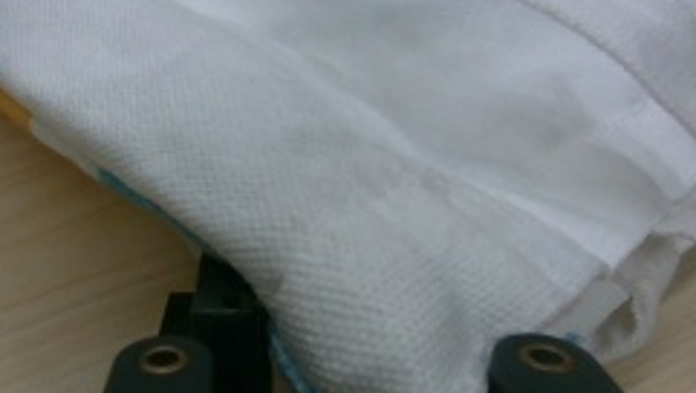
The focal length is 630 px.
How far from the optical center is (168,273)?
0.496 ft

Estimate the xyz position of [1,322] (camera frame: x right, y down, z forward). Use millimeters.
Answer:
(-80, 29, 135)

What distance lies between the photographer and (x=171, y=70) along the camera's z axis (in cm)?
9.9

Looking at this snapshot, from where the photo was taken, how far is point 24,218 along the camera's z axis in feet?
0.510

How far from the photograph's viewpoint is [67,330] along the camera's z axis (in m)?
0.137

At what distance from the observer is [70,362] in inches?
5.20

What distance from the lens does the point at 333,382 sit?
78mm

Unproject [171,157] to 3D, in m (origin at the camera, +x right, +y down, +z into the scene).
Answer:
(-0.025, -0.006, 0.088)

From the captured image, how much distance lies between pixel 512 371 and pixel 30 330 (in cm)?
11.1

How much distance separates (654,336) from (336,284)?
0.110 meters

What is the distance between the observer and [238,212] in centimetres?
8.4

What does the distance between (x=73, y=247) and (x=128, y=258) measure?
15mm

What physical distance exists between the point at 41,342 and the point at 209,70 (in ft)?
0.258

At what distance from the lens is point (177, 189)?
0.283 ft

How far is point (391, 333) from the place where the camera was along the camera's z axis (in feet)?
0.252

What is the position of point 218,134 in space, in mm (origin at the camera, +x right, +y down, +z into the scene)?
(-19, -9, 91)

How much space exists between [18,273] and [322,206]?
0.098 meters

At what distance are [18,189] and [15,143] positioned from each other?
0.061ft
